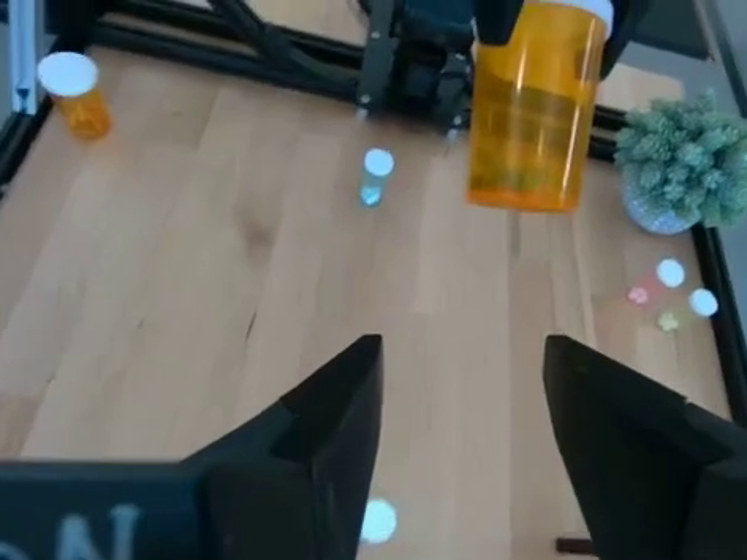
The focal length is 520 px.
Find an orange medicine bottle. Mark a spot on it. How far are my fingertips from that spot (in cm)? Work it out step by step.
Where the fingertips would meet: at (462, 372), depth ≈ 10.9 cm
Orange medicine bottle: at (537, 73), depth ≈ 16.4 cm
Ahead = object depth − fingertip depth = 16.4 − 10.9 = 5.5 cm
Right of the fingertips ≈ 3.0 cm
Down from the fingertips ≈ -8.6 cm
Distance = √(ahead² + right² + down²) = √(5.5² + 3.0² + (-8.6)²) = 10.6 cm
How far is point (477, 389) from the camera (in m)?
0.467
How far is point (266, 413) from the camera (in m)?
0.073
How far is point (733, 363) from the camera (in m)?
0.531
